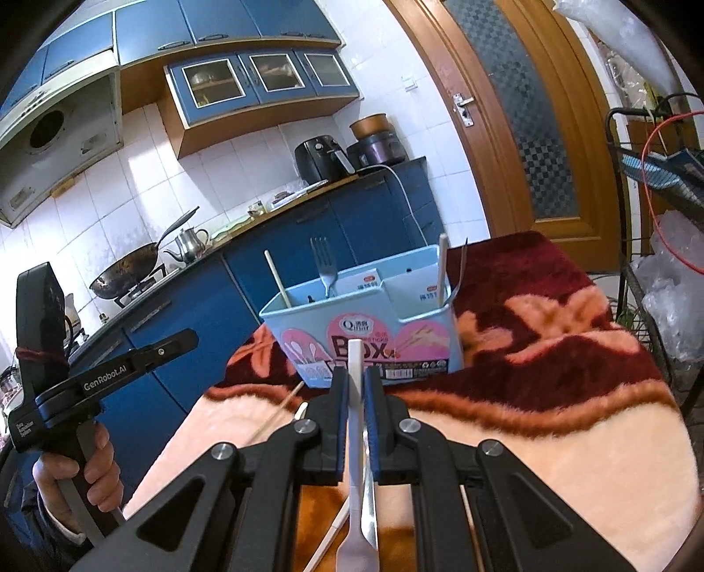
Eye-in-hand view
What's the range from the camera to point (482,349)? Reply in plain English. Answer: From where the picture was taken, point (482,349) is about 26.5 centimetres away.
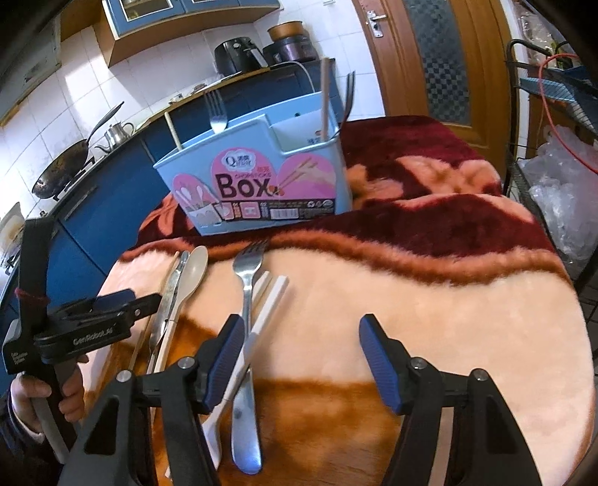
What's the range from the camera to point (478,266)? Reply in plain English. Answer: From where the picture was taken, point (478,266) is about 12.3 centimetres away.
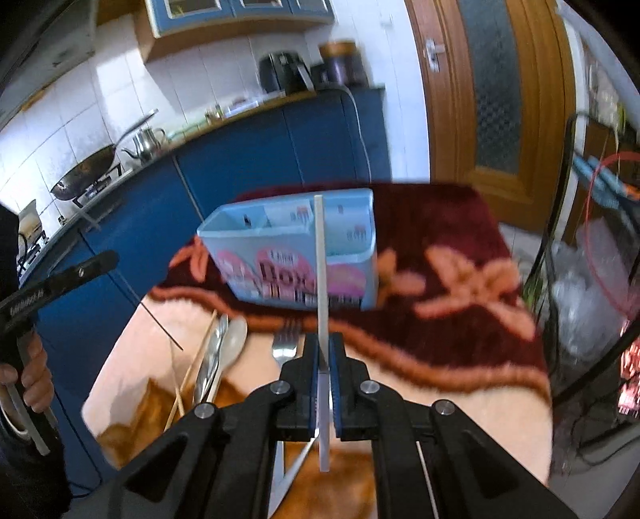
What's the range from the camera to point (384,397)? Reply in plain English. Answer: From where the picture was taken, point (384,397) is about 6.8 centimetres away.
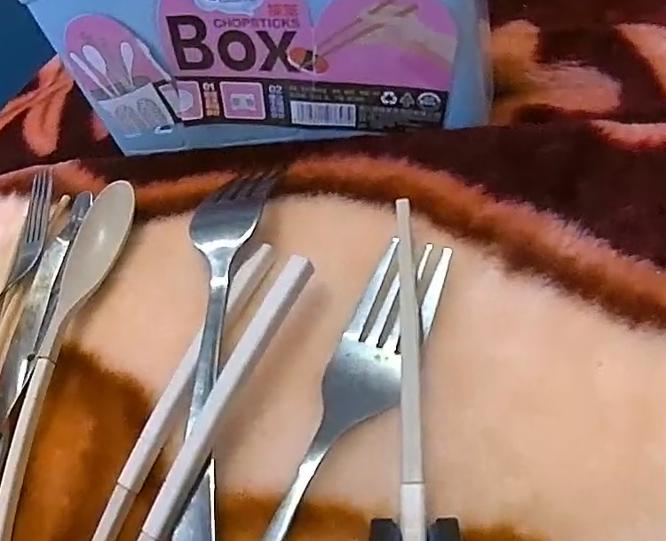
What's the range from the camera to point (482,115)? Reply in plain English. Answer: From where the picture was taken, point (482,115) is about 21.3 centimetres away.
